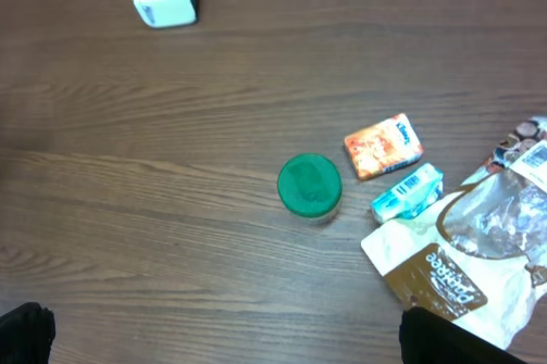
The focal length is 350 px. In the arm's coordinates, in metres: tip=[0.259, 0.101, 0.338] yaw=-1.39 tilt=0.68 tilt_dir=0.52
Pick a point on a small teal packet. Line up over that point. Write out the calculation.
Small teal packet: pixel (406, 195)
Going straight down, the gripper lands at: (309, 281)
Offset right in the picture ~ 0.105 m
Offset up in the picture ~ 0.090 m
Picture right, in the arm's axes = (cos(yaw), sin(yaw)) = (cos(-1.39), sin(-1.39)) = (0.180, -0.984)
Picture up, in the arm's axes = (-sin(yaw), cos(yaw)) = (0.984, 0.180)
Move = offset right * picture right + offset up * picture up = 0.105 * (0.180, -0.984) + 0.090 * (0.984, 0.180) = (0.107, -0.087) m
New position = tip + move = (0.259, 0.101) + (0.107, -0.087) = (0.366, 0.014) m
Length of the move = sqrt(0.107**2 + (-0.087)**2) = 0.138 m
Lined up before the move (within 0.02 m)? 0.138 >= 0.02, so no
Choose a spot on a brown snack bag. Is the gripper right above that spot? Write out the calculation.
Brown snack bag: pixel (454, 266)
Going straight down, the gripper lands at: (309, 281)
Offset right in the picture ~ 0.140 m
Offset up in the picture ~ 0.016 m
Picture right, in the arm's axes = (cos(yaw), sin(yaw)) = (cos(-1.39), sin(-1.39)) = (0.180, -0.984)
Picture up, in the arm's axes = (-sin(yaw), cos(yaw)) = (0.984, 0.180)
Move = offset right * picture right + offset up * picture up = 0.140 * (0.180, -0.984) + 0.016 * (0.984, 0.180) = (0.041, -0.135) m
New position = tip + move = (0.259, 0.101) + (0.041, -0.135) = (0.300, -0.034) m
Length of the move = sqrt(0.041**2 + (-0.135)**2) = 0.141 m
Lined up (within 0.02 m)? 0.141 >= 0.02, so no
